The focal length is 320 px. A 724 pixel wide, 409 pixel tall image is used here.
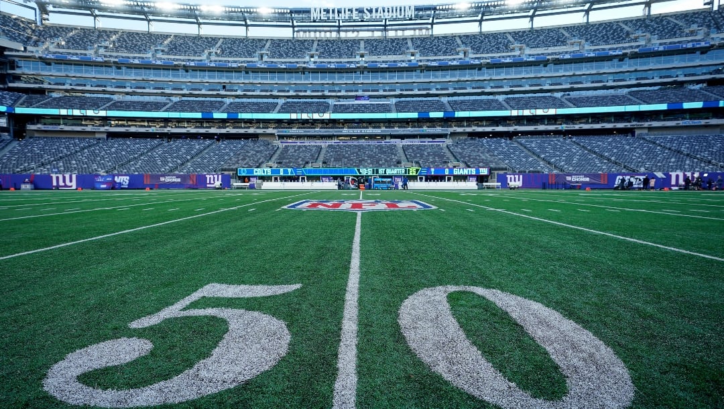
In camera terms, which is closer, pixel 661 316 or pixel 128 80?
pixel 661 316

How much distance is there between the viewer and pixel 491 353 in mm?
2119

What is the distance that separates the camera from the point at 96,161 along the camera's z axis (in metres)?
40.6

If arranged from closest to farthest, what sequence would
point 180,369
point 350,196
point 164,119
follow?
1. point 180,369
2. point 350,196
3. point 164,119

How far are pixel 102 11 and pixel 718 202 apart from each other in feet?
275

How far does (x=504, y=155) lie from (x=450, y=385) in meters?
49.1

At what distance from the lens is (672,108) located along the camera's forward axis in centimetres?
4412

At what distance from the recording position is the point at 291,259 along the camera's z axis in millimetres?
4496

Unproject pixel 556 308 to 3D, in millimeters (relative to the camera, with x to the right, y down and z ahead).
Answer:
(1718, 920, 2807)

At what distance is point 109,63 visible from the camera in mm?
54219

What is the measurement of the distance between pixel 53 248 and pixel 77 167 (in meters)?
45.1

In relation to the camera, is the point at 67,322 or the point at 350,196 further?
the point at 350,196

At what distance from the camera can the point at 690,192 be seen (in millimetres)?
25594

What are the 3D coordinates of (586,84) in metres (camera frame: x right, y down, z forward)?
(37.54, -20.03, 53.25)

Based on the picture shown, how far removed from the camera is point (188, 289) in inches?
131

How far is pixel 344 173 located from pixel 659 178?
3533 cm

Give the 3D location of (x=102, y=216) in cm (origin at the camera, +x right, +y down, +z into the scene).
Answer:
(-796, 36, 975)

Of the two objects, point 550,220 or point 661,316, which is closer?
point 661,316

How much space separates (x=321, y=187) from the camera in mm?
40531

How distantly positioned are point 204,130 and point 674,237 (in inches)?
2255

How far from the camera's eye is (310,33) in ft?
223

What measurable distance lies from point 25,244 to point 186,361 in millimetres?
5892

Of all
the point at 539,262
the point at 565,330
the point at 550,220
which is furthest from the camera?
the point at 550,220
